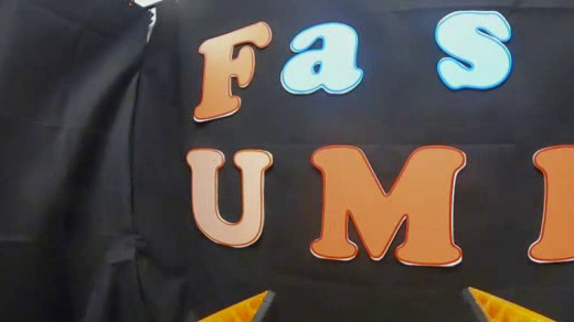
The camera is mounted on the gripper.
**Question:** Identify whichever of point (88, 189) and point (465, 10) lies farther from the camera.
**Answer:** point (88, 189)

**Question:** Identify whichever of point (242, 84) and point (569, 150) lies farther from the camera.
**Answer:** point (242, 84)

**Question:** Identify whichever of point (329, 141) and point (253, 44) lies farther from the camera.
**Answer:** point (253, 44)

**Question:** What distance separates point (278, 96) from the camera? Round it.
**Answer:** 39 inches

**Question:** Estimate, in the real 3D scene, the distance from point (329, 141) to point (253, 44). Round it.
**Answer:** 18 inches

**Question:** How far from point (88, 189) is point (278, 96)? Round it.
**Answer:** 29 inches

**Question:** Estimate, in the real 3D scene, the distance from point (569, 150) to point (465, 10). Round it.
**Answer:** 19 inches

